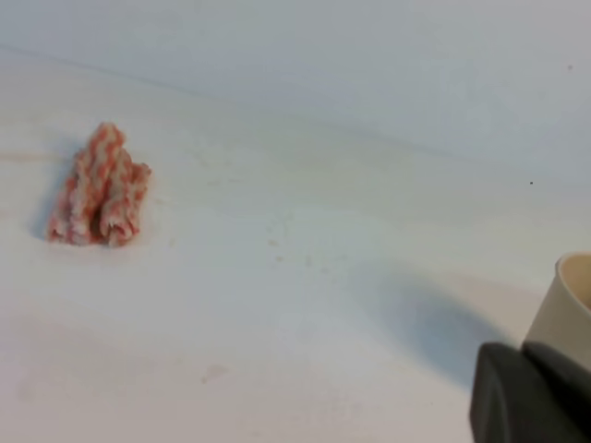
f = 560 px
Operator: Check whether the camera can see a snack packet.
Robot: No
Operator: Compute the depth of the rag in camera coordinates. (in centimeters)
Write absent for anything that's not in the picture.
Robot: 39.4 centimeters
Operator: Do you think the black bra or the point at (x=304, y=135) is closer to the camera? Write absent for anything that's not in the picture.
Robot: absent
